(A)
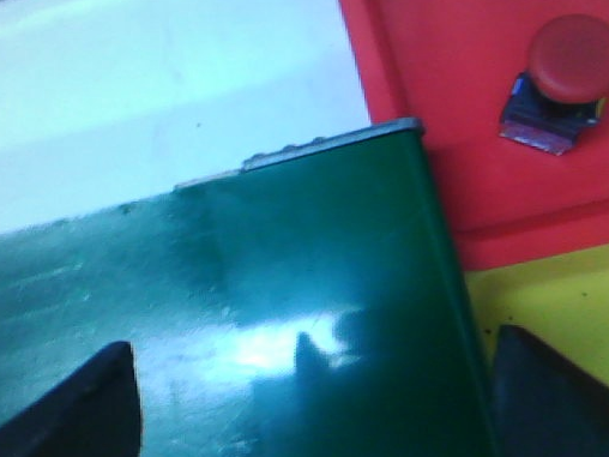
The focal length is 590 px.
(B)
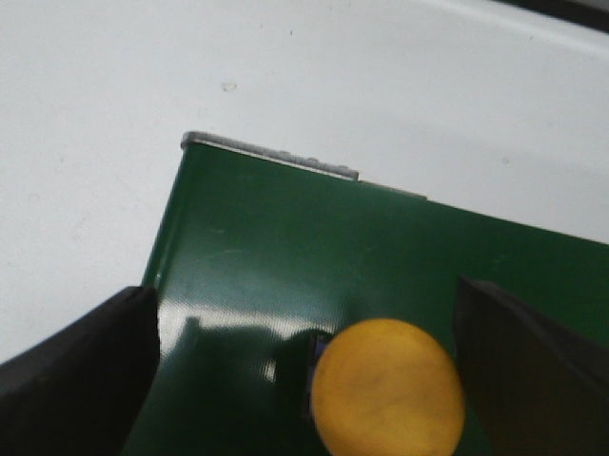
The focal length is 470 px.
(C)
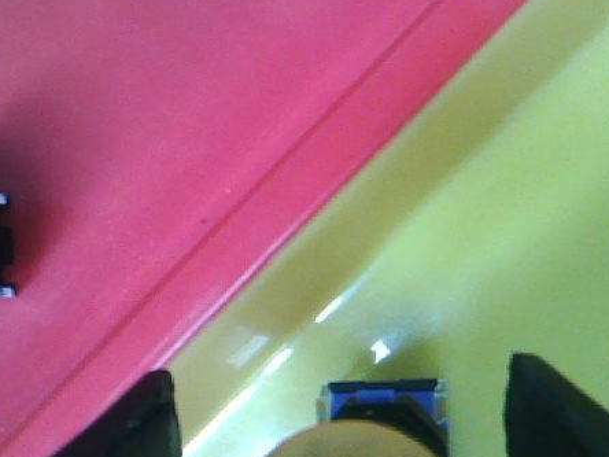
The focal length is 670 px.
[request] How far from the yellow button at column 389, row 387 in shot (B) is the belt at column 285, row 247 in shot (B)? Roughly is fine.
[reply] The distance of the belt at column 285, row 247 in shot (B) from the yellow button at column 389, row 387 in shot (B) is about 0.10 meters.
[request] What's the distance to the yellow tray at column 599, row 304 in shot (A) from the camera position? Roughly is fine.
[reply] The yellow tray at column 599, row 304 in shot (A) sits 0.30 meters from the camera.
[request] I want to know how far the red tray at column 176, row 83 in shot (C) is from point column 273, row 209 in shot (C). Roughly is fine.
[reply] Measured in 3D, the distance from the red tray at column 176, row 83 in shot (C) to point column 273, row 209 in shot (C) is 0.06 meters.
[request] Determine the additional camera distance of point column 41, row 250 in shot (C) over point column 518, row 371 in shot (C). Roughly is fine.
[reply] Along the optical axis, point column 41, row 250 in shot (C) is offset behind point column 518, row 371 in shot (C) by 0.09 meters.
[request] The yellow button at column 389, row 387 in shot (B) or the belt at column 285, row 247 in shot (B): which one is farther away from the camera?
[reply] Ranking the yellow button at column 389, row 387 in shot (B) and the belt at column 285, row 247 in shot (B) by depth, the farther comes out as the belt.
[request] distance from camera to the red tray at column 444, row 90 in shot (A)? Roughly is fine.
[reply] The photo places the red tray at column 444, row 90 in shot (A) at a depth of 0.33 meters.
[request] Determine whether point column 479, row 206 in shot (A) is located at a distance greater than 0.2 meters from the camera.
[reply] Yes
